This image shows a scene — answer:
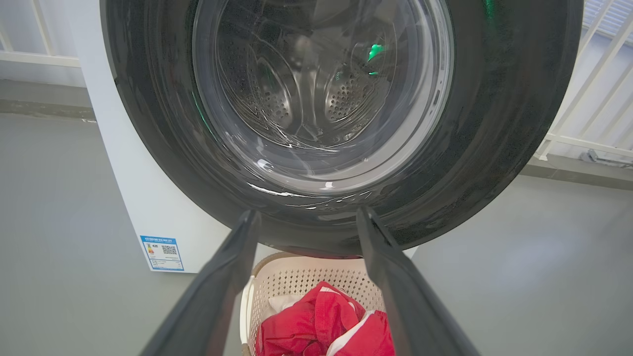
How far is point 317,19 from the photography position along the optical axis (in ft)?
0.967

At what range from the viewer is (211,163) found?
1.107ft

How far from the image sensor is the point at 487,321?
1.744 feet

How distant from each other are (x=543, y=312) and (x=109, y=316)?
96.2 cm

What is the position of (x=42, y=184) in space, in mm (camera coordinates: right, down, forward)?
(-772, 36, 649)

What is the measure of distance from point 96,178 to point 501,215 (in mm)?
1397

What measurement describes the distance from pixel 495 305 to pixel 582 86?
3.697ft

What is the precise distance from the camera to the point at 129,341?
41.0 cm

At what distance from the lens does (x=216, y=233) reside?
0.450m

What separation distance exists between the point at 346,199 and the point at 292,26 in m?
0.239

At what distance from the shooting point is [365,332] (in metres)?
0.361

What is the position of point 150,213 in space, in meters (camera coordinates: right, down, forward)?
(-0.283, 0.072, 0.412)

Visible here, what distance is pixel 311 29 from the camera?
0.303 meters

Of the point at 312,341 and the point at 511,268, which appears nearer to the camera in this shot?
the point at 312,341

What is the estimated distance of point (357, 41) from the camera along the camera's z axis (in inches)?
12.37

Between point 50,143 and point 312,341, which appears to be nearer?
point 312,341

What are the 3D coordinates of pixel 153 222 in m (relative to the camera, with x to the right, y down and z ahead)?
(-0.286, 0.089, 0.423)

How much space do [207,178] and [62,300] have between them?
42.8cm

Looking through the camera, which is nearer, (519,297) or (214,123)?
(214,123)

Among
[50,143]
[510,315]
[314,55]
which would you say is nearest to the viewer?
[314,55]

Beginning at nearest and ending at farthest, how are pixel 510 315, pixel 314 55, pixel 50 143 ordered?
pixel 314 55
pixel 510 315
pixel 50 143

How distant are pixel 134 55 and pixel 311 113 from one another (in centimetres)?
22.4

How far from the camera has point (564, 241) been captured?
82.7cm
